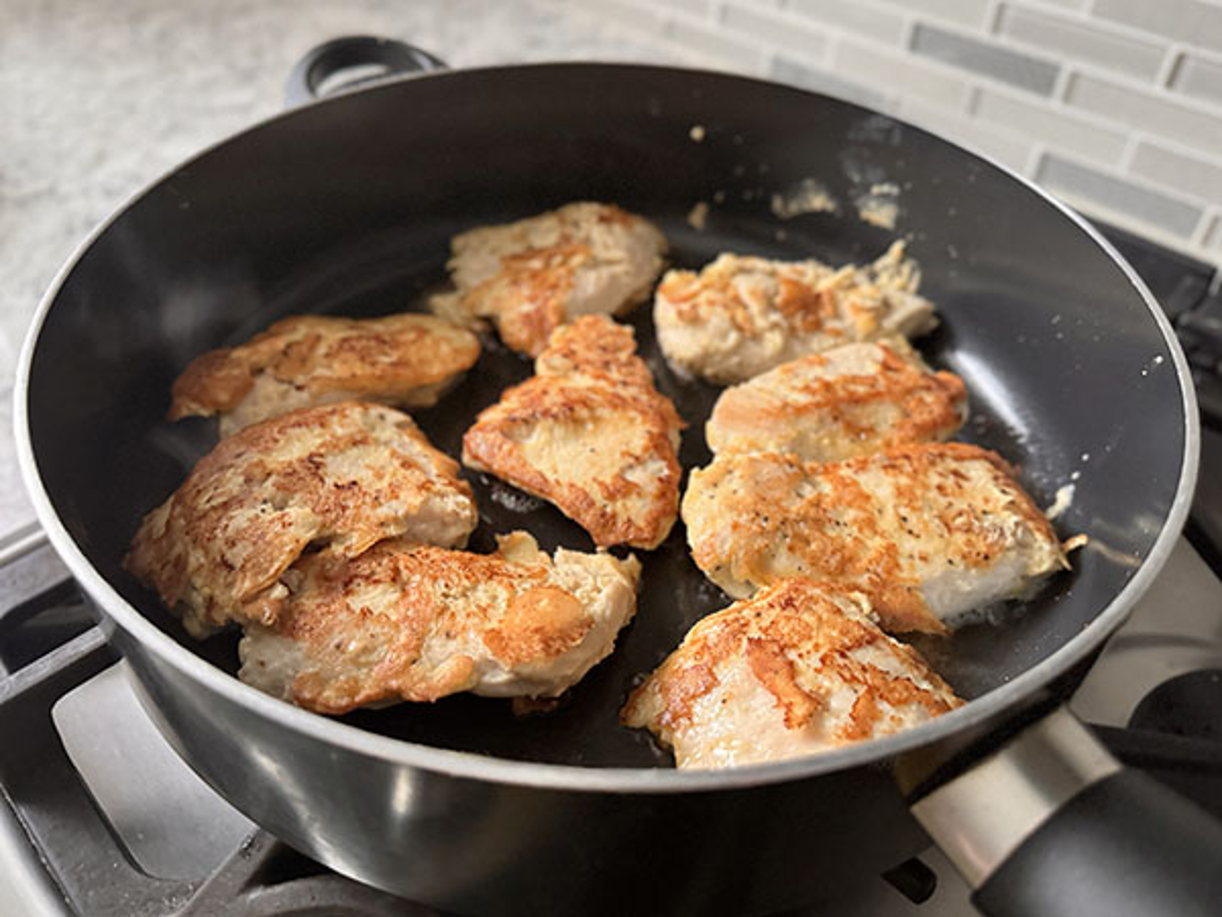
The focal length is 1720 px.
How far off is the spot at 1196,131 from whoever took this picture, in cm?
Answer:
Approximately 65.4 cm.
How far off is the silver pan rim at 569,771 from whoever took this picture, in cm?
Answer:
Approximately 42.3 cm.
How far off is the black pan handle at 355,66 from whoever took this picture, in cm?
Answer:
Approximately 66.6 cm.
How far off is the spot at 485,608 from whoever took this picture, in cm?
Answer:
Approximately 52.5 cm.
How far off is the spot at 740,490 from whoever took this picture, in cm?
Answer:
Approximately 56.6 cm.
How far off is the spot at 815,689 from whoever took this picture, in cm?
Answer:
Approximately 49.8 cm.
